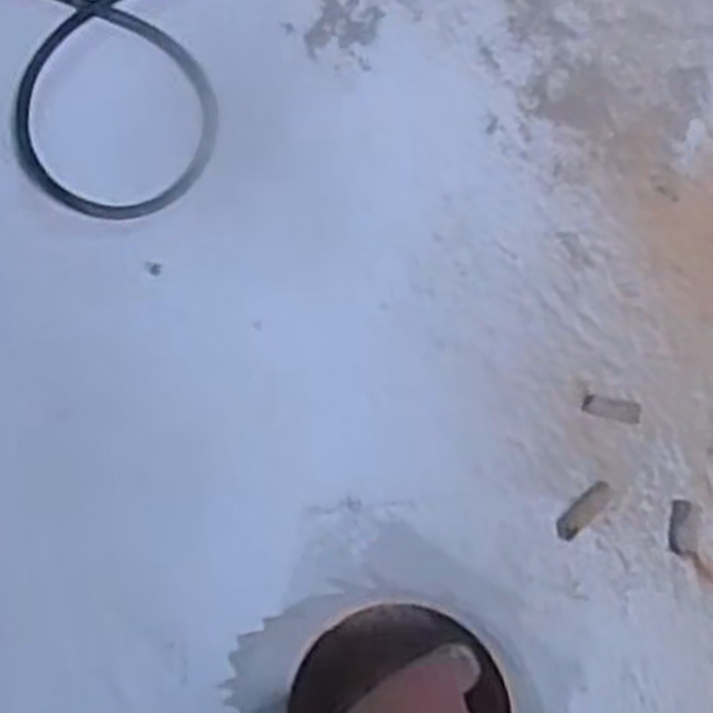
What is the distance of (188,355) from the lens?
0.53m

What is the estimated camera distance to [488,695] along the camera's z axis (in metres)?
0.51

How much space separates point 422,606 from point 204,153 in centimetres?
24.4

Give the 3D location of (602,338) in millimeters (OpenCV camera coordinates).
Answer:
(119, -9, 541)

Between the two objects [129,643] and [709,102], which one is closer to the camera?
[129,643]

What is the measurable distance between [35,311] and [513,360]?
0.23 meters

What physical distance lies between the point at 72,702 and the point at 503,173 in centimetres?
32.6

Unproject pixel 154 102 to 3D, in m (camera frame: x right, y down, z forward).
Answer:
(-0.103, -0.129, 0.546)

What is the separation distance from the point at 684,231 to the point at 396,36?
0.18 m

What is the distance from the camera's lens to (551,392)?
535 mm

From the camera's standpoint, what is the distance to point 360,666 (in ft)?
1.69

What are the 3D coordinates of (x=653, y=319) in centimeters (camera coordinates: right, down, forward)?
(14.4, -1.9, 54.5)

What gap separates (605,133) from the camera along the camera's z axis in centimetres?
55.9

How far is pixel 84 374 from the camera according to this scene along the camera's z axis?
1.739ft

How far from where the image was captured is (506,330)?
0.54 m

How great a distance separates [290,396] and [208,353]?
0.149 ft

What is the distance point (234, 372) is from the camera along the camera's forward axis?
0.53 meters

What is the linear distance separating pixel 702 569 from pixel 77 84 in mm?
383

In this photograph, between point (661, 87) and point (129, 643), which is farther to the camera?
point (661, 87)

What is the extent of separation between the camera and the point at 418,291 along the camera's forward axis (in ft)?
1.77
